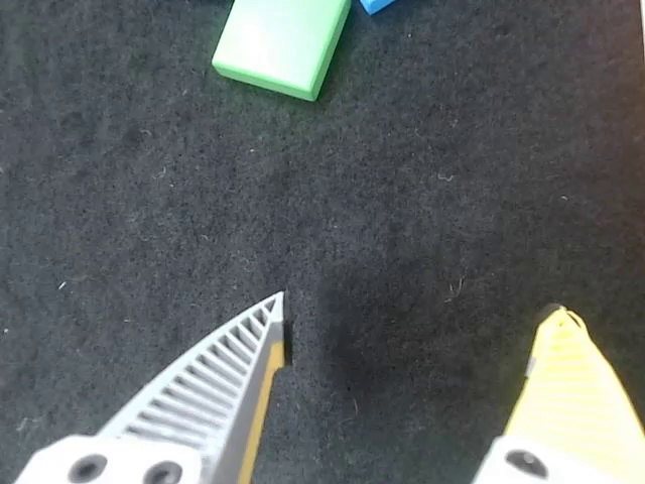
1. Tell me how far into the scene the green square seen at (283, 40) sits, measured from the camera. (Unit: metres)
0.141 m.
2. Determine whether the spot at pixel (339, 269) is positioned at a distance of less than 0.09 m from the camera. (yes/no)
No.
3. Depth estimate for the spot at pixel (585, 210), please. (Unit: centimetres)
12.7 cm.
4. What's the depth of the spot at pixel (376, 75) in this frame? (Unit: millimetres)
144 mm.
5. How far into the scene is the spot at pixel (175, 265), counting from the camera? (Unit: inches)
5.9 in.
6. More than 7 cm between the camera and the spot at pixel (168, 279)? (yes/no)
Yes.
